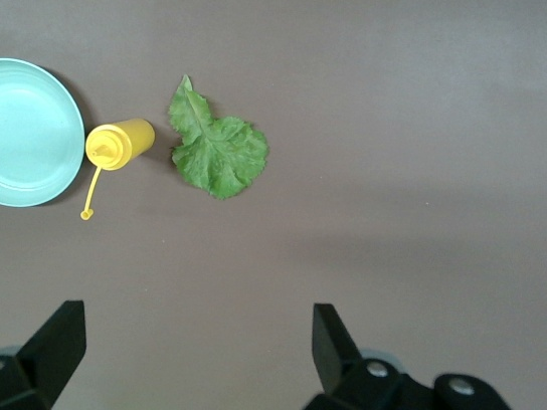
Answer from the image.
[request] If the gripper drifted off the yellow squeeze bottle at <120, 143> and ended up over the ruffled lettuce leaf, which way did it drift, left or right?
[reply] right
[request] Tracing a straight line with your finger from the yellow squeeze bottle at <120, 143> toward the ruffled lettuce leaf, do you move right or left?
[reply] right
